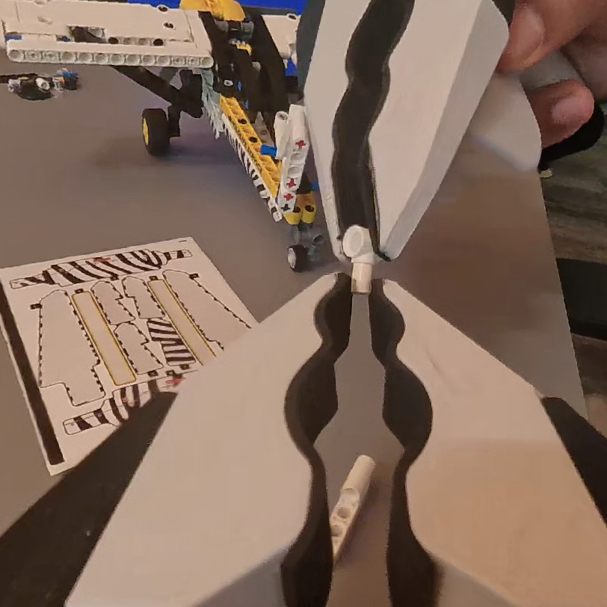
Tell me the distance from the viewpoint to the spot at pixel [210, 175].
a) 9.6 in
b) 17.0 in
b
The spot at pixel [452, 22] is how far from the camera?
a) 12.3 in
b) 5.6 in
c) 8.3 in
b
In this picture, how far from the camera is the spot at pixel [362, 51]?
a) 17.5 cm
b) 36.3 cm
a
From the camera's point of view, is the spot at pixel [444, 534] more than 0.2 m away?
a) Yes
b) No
b
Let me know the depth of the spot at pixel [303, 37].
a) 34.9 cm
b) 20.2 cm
b
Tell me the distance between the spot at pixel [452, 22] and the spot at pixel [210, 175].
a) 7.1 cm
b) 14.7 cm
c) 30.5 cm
c
